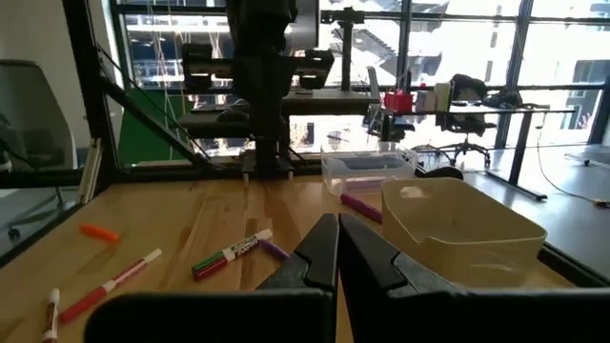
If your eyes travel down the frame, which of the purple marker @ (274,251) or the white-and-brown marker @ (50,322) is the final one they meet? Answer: the white-and-brown marker
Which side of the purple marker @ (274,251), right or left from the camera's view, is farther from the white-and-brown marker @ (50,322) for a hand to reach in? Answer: right
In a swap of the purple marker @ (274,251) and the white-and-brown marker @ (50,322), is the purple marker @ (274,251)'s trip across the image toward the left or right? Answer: left
